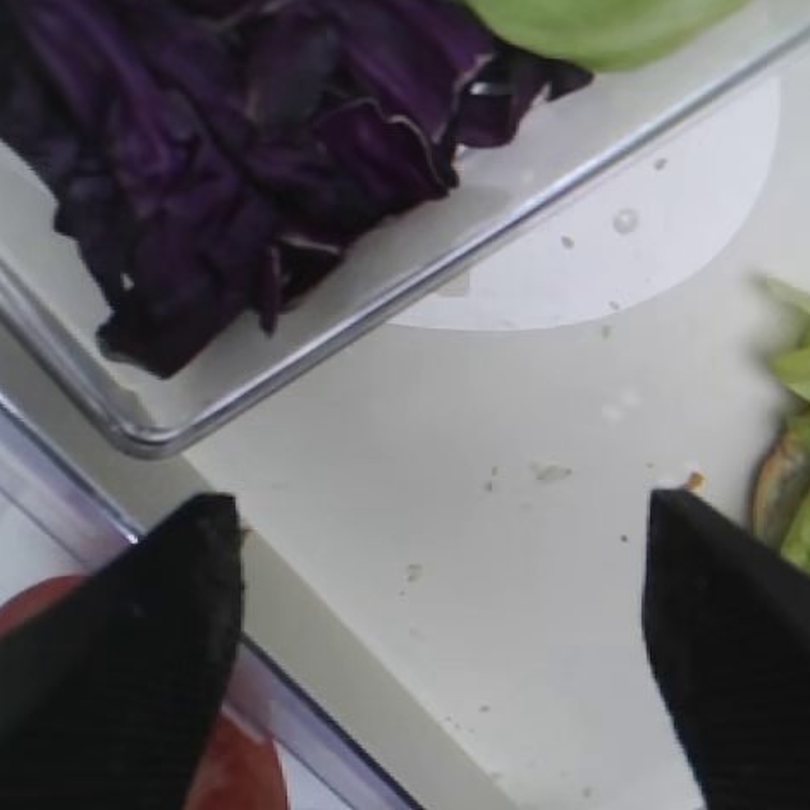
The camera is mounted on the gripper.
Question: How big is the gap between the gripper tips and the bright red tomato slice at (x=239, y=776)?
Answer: I'd put it at 10.9 cm.

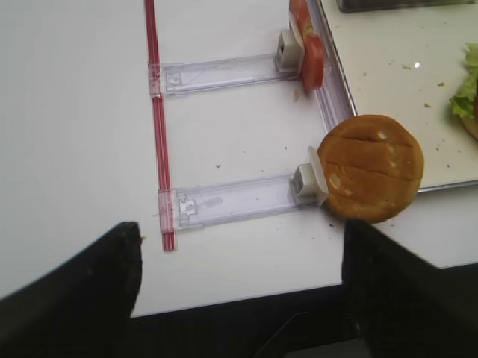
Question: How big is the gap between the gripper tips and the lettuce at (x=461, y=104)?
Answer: I'd put it at 31.4 cm.

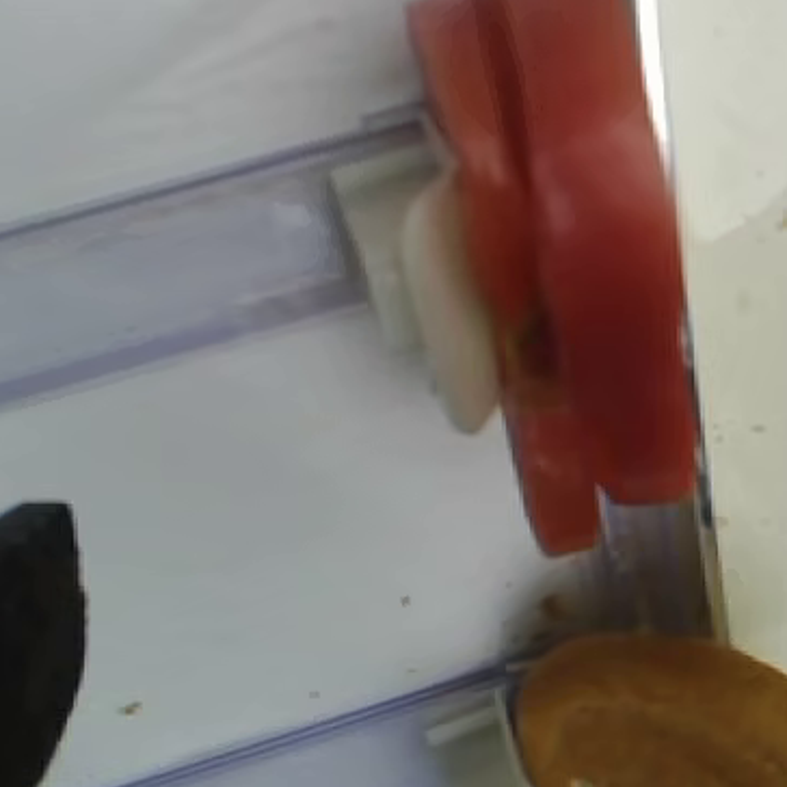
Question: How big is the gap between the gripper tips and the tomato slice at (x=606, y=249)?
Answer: I'd put it at 4.3 cm.

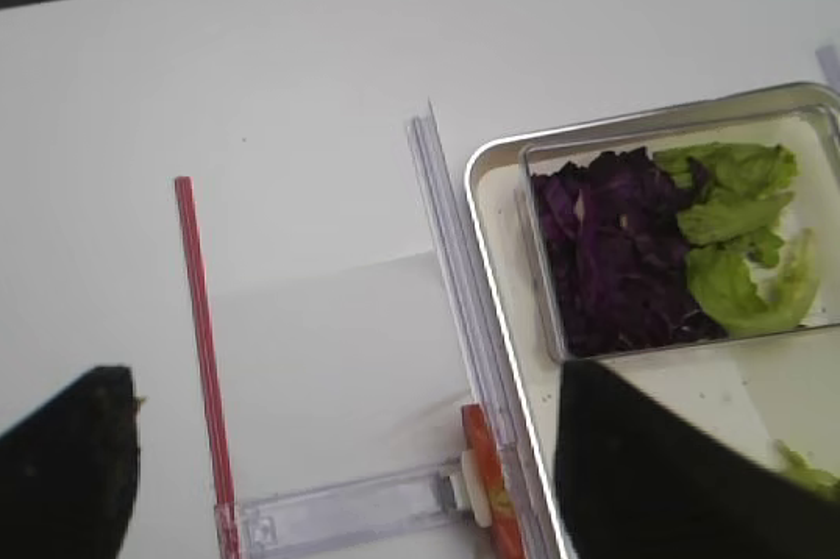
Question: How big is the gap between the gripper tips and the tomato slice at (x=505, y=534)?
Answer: I'd put it at 31.2 cm.

